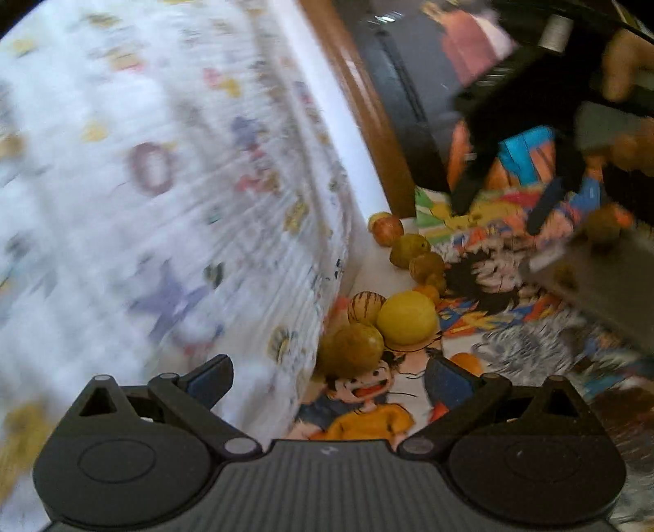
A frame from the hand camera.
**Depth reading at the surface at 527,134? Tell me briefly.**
About 68.6 centimeters.

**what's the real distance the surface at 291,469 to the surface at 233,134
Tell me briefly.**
Close to 25.9 centimeters.

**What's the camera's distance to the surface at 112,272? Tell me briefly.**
I'd say 12.2 centimeters.

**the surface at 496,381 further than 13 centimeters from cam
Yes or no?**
no

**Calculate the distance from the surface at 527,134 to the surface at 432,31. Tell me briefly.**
The distance is about 41.6 centimeters.

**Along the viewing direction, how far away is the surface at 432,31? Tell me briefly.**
61.6 centimeters from the camera.

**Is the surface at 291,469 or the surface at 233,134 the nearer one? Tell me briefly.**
The surface at 291,469 is nearer.

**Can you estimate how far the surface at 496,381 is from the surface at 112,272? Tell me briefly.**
~17.0 centimeters

